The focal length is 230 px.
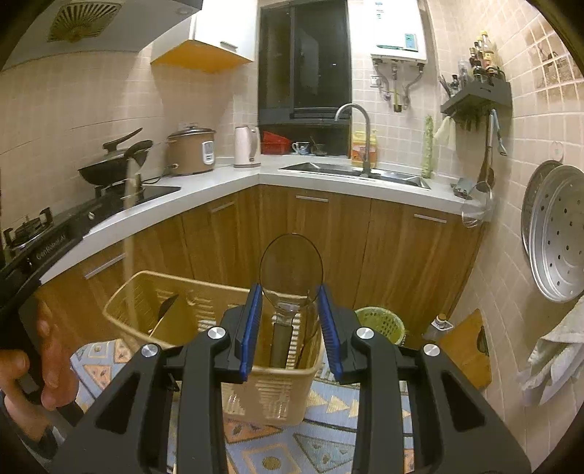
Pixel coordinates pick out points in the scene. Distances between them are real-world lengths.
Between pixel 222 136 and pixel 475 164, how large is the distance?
151.8 cm

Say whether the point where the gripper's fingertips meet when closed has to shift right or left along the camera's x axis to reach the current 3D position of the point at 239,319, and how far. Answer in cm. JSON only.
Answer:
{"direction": "left", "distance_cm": 2.3}

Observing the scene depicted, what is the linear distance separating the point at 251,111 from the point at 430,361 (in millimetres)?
1703

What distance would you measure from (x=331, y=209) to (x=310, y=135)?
785mm

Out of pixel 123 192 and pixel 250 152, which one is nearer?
pixel 123 192

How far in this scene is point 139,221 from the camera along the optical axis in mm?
507

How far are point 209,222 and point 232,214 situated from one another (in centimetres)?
13.5

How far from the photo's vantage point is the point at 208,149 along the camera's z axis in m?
1.05

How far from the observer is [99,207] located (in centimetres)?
46.9

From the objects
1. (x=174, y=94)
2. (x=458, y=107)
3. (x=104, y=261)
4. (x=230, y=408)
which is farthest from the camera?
(x=174, y=94)

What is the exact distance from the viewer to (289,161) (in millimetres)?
1326

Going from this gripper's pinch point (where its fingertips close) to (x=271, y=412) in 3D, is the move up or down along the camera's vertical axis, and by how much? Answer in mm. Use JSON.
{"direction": "down", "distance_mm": 133}

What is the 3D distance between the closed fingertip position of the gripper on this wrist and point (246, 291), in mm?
70

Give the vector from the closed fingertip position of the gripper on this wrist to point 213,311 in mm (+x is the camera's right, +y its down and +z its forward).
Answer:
(-77, 35, 72)

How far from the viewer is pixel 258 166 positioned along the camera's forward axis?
1.20 metres

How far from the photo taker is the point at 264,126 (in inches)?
60.62

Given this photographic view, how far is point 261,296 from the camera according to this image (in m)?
0.12

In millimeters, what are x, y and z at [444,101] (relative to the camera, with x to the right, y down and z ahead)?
(807, -717, 814)

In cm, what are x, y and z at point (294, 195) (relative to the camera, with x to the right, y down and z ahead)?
(1.5, -18.3, 97.3)

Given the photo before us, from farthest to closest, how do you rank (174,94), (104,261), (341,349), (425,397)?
(174,94), (104,261), (341,349), (425,397)

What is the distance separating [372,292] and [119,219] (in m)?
1.04

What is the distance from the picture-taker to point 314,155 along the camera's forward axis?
1459 millimetres

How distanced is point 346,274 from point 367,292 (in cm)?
14.4

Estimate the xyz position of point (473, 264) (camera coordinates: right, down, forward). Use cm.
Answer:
(79.0, 11.6, 72.7)

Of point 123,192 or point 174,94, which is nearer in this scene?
point 123,192

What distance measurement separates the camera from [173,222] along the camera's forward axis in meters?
0.64

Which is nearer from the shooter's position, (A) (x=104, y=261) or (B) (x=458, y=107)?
(A) (x=104, y=261)
